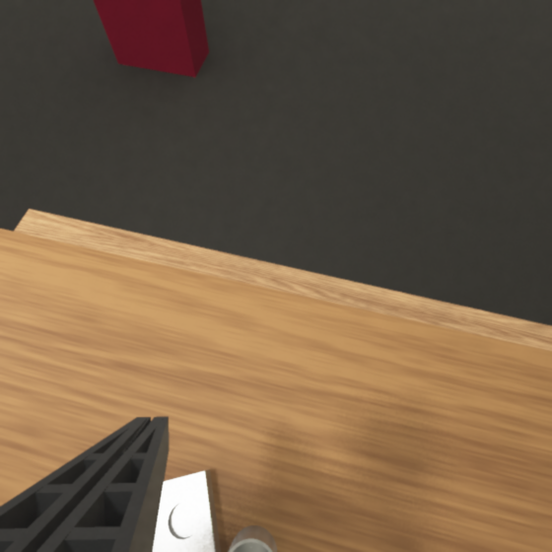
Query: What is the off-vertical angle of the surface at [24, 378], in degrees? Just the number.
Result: 90
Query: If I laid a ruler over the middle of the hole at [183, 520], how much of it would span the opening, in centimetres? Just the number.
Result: 2.0
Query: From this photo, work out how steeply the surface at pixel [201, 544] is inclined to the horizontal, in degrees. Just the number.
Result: 0
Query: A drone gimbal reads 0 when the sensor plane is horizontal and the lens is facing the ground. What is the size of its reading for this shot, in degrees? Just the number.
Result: 26
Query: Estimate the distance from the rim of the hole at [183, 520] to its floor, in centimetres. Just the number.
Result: 0.7
